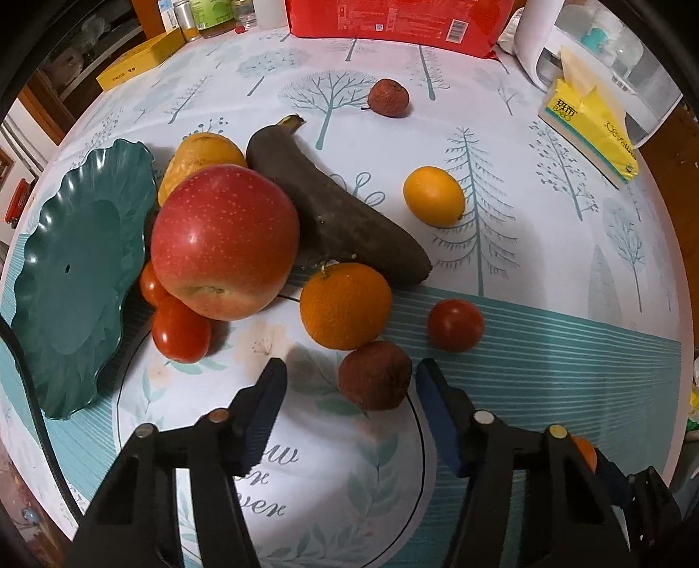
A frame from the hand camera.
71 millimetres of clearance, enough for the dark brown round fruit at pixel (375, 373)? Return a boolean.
True
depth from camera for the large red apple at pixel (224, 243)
Approximately 84 millimetres.
